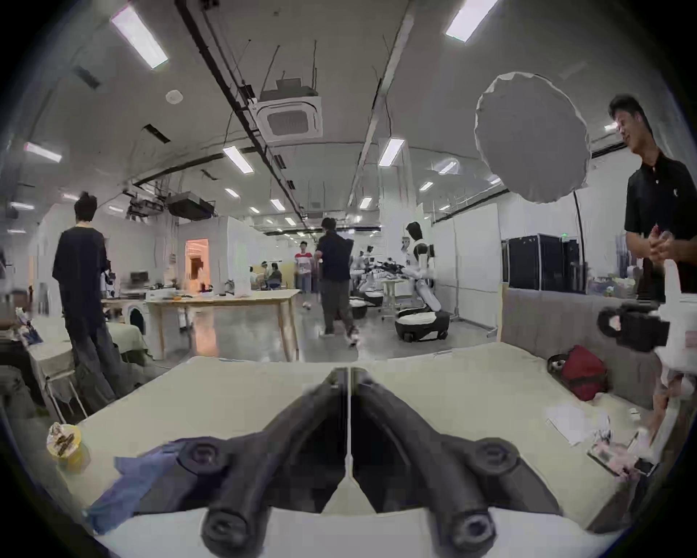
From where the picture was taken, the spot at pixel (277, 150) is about 5.80 meters away.
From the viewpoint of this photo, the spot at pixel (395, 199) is 5.97 meters away.
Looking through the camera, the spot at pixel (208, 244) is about 6.17 meters away.
